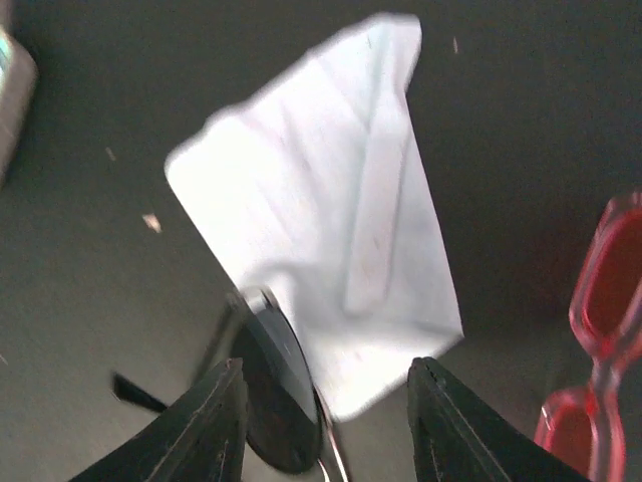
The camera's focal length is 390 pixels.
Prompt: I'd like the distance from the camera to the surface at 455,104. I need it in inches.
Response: 6.7

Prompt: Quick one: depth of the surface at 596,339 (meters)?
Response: 0.147

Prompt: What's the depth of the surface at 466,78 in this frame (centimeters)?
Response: 17.2

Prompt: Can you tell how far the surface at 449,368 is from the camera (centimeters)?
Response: 16.2

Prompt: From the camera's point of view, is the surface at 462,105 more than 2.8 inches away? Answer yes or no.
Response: yes

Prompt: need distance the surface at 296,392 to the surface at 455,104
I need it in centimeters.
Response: 14.1

